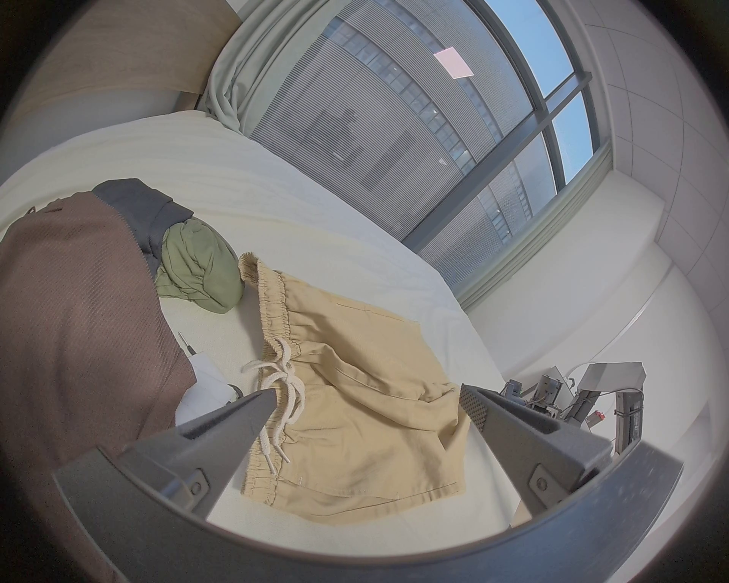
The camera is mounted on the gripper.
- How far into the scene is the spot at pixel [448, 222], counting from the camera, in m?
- Its depth is about 1.332 metres.
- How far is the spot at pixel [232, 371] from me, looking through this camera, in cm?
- 17.3 centimetres.
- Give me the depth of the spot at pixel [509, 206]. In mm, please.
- Looks like 1391 millimetres.
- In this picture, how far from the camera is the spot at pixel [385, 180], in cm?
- It's roughly 118.3 centimetres from the lens.
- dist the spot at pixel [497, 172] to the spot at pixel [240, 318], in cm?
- They're about 166.4 centimetres apart.
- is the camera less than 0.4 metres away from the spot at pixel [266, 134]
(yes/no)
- no
